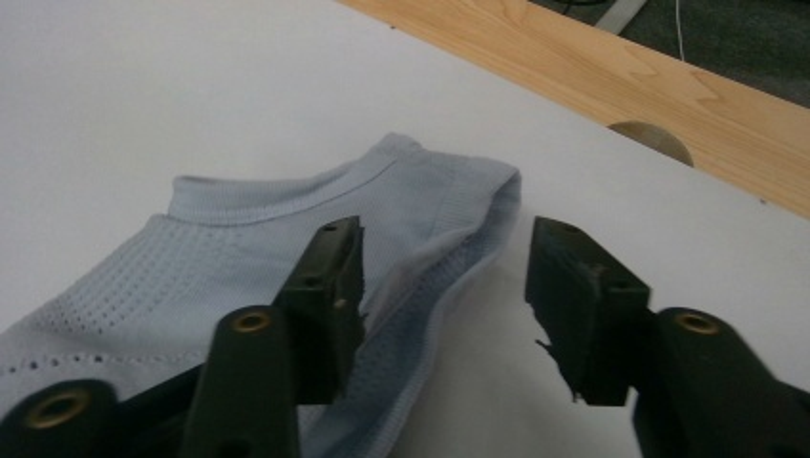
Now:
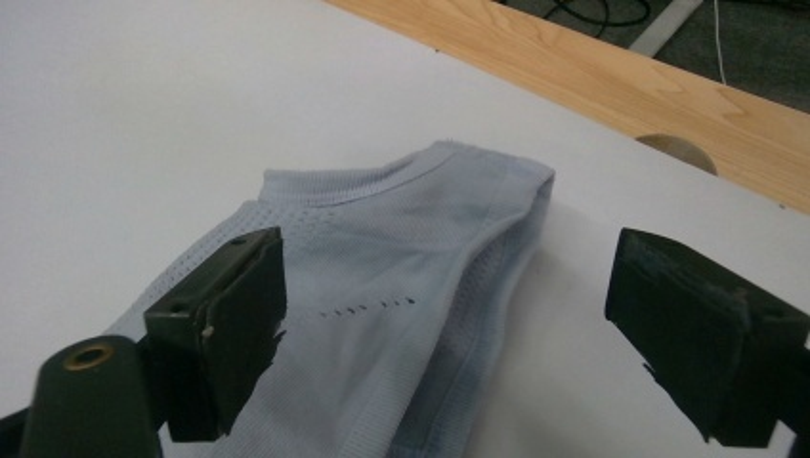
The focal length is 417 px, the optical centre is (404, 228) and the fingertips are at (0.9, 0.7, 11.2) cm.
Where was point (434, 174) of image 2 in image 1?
[370, 186]
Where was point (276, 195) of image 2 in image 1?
[183, 211]
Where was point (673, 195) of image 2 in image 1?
[649, 190]
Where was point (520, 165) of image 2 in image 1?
[472, 167]
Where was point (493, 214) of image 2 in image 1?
[440, 230]
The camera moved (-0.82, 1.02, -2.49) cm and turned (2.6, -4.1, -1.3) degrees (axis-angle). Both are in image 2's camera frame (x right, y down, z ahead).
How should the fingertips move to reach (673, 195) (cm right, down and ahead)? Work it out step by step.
Same point in image 1: (649, 190)
Lens distortion: small
Corrected for the turn = (649, 190) rotated by (-2.6, 4.1, 1.3) degrees = (691, 214)
Disparity in y = 214 - 195 = 19 px
Pixels from centre = 214 - 228 = -14 px
Depth = (focal length * move down - pixels from centre * move ahead) / disparity = (417 * 1.02 - (-14) * (-2.49)) / 19 = (425.34 - 34.86) / 19 = 390.48 / 19 = 20.6 cm
Right of the camera: about 13.5 cm
Down from the camera: about -1.6 cm
From the fingertips = (right, down, depth) - fingertips = (13.5, -1.6, 20.6) - (0.9, 0.7, 11.2) = (12.6, -2.3, 9.4) cm
Is that point where the fingertips would close? no
